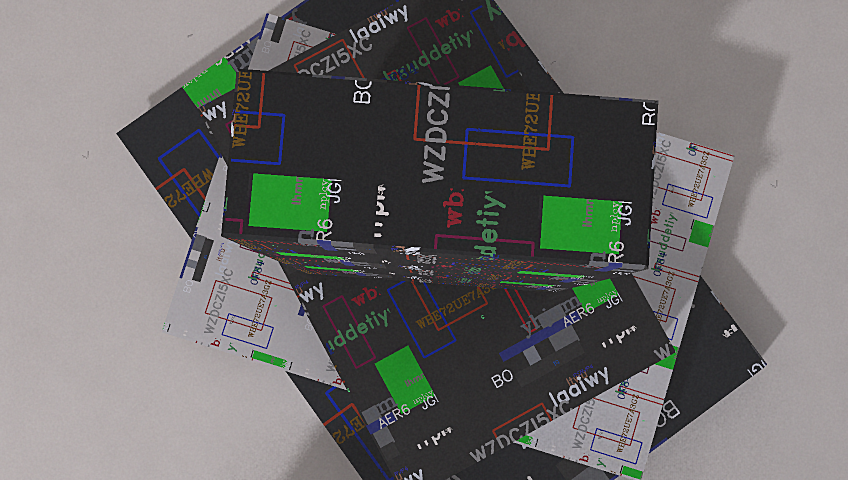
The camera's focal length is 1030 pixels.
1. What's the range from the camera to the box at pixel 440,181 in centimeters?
Looks like 22.9 cm.
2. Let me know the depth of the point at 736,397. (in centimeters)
About 45.7 cm from the camera.
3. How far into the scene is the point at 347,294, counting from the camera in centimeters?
Around 39.5 cm.
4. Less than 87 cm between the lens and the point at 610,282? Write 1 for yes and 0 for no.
1
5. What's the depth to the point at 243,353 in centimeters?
About 42.1 cm.
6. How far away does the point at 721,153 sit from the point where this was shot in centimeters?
Roughly 42.8 cm from the viewpoint.
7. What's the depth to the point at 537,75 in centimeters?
That's 45.4 cm.
